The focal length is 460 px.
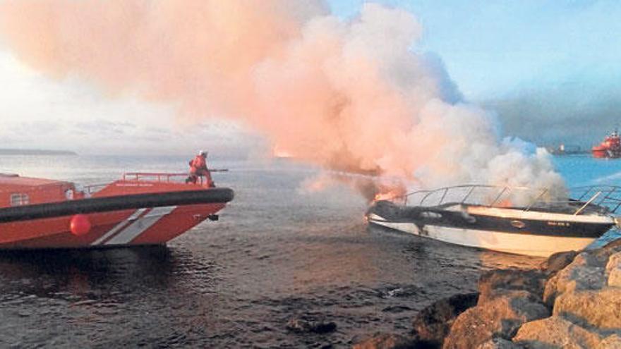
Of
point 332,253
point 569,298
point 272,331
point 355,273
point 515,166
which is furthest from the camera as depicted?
point 515,166

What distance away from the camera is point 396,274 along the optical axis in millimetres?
21109

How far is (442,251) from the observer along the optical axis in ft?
84.8

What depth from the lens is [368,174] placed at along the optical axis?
6425cm

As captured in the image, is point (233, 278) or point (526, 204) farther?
point (526, 204)

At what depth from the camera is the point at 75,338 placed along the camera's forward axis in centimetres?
1414

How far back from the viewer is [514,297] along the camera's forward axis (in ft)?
34.6

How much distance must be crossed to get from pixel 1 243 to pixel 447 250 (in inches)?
928

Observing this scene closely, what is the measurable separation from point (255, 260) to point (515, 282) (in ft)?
43.4

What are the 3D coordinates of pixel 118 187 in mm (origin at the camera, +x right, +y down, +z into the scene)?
(-9873, 688, 23484)

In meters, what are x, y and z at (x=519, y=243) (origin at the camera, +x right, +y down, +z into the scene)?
(11.24, 3.72, 24.58)

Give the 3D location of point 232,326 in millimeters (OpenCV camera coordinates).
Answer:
(-2572, 5004, 15086)

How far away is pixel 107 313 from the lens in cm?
1608

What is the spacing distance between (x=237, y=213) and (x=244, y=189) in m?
30.6

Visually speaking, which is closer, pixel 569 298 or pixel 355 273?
pixel 569 298

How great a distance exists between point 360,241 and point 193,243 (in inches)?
403

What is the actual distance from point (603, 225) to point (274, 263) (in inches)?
647

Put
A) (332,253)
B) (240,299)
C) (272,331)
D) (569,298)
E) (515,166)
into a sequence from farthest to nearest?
(515,166), (332,253), (240,299), (272,331), (569,298)

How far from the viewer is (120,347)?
13562 mm

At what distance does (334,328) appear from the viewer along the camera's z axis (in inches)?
579

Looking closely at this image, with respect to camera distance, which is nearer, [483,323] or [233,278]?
[483,323]

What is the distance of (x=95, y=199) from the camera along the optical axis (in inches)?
885

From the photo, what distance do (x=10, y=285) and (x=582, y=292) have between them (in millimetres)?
20728
